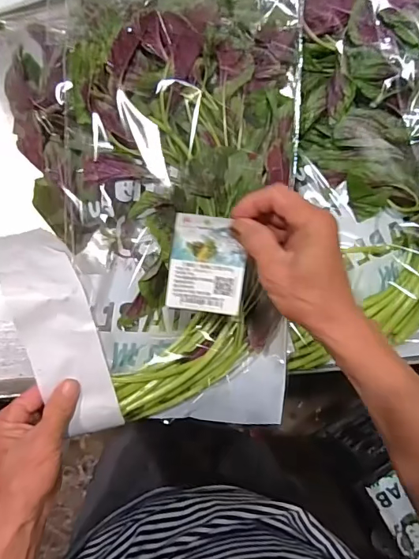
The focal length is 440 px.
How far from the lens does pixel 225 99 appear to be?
1.330ft

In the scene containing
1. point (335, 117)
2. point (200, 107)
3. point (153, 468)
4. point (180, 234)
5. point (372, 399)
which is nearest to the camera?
point (372, 399)

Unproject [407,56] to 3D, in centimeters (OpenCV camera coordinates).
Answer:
(18.9, -21.3, 41.7)

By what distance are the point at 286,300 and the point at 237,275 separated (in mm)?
60

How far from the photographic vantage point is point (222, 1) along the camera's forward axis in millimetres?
441

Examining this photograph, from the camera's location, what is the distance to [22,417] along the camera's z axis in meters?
0.388

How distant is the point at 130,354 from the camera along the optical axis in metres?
0.434

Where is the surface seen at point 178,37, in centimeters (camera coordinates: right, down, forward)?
(-2.8, -21.8, 39.3)

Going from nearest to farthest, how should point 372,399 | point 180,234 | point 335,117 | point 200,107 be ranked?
point 372,399, point 180,234, point 200,107, point 335,117

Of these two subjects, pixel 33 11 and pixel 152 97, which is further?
pixel 33 11

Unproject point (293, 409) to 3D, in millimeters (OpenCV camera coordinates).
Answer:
(245, 380, 1310)

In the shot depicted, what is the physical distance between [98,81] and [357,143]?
260 mm

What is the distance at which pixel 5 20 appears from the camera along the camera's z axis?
0.471 meters

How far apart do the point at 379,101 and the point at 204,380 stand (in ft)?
1.073

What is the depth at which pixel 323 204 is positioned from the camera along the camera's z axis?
0.475 meters

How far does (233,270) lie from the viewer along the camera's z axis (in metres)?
0.364

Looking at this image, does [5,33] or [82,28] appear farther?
[5,33]

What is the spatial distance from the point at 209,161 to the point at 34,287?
0.194m

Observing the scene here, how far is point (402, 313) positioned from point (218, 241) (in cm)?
21.9

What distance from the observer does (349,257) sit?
1.506 ft

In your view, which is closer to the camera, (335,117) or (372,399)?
(372,399)

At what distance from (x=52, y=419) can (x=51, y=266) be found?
0.437 ft

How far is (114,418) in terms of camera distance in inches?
16.33
